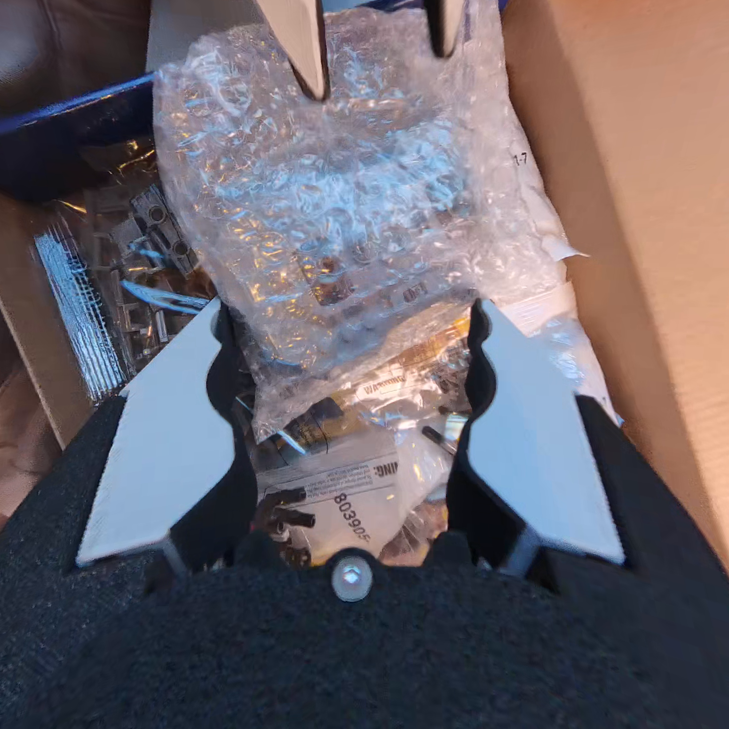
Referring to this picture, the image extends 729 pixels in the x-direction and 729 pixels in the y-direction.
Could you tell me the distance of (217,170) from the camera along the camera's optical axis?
0.112 meters

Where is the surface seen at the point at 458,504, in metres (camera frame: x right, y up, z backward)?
(0.018, -0.027, -0.079)

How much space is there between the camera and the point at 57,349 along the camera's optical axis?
0.138 meters

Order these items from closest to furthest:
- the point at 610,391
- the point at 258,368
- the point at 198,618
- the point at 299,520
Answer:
the point at 198,618 < the point at 258,368 < the point at 299,520 < the point at 610,391

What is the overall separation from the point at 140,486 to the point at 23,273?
0.120 metres

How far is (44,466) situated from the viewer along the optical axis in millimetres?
195

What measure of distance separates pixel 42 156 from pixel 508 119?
0.177m

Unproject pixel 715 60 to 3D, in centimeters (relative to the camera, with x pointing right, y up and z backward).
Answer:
(13.0, 11.4, -13.5)

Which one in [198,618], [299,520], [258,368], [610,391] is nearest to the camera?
[198,618]

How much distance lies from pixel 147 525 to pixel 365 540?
0.111m

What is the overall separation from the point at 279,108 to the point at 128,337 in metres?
0.099

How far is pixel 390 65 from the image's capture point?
124 millimetres

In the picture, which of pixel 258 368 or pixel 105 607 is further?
pixel 258 368

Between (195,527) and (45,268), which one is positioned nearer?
(195,527)

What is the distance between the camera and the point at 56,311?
0.467ft

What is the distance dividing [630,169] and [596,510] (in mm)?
144

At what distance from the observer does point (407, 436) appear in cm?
16.4

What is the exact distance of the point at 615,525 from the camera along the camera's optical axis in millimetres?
66

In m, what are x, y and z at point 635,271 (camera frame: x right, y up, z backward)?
(0.111, 0.039, -0.155)

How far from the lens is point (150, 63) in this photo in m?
0.172

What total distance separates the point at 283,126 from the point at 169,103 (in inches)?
1.35

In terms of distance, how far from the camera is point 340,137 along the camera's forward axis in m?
0.122
